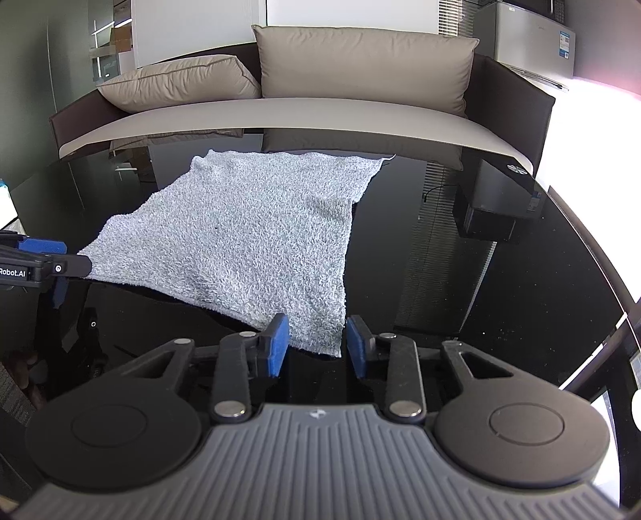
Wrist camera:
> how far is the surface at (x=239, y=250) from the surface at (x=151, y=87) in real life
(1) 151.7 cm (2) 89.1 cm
(1) 151.7 cm
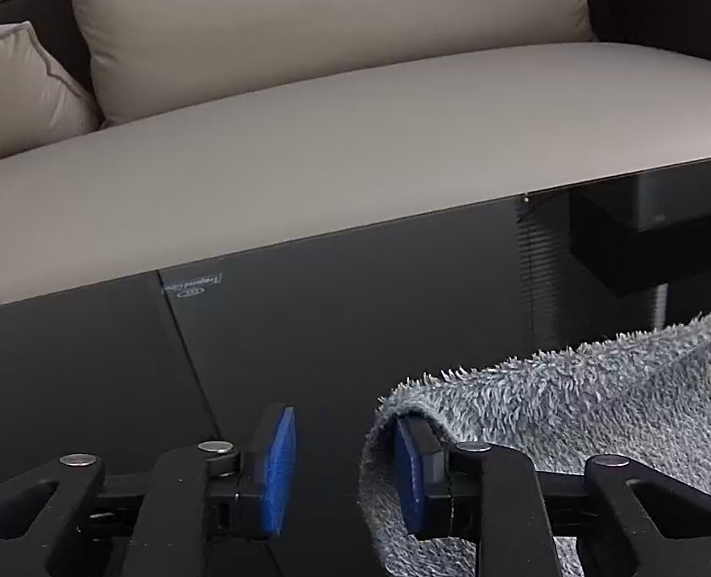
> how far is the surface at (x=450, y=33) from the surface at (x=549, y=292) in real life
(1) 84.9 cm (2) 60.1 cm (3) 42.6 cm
(1) 84.9 cm
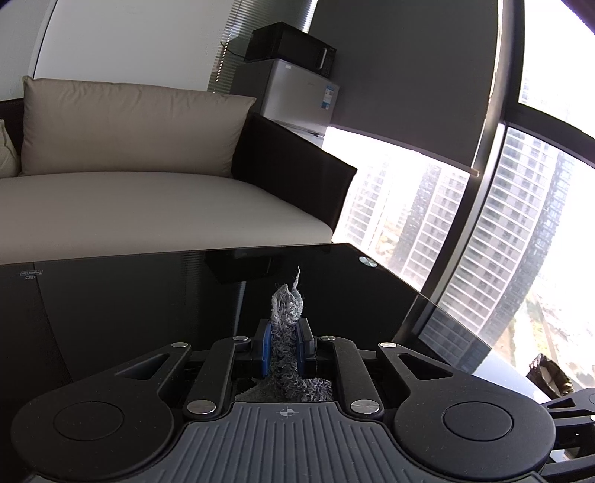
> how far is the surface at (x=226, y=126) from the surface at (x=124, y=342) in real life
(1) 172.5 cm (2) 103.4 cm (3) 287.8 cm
(2) 103.4 cm
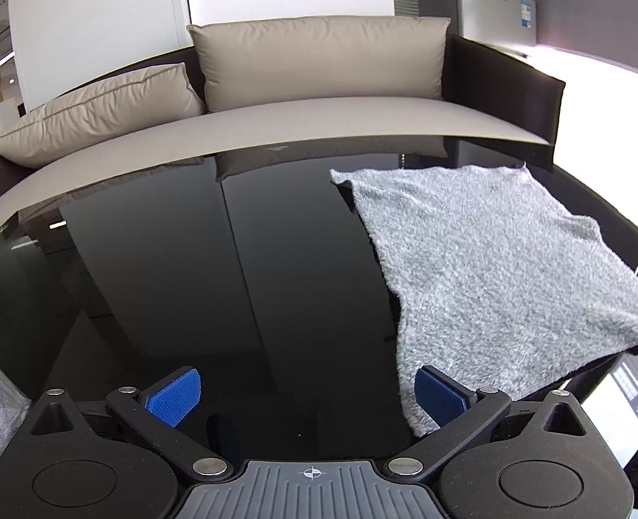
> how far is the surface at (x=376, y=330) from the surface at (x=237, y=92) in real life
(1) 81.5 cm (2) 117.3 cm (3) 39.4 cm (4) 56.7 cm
(2) 117.3 cm
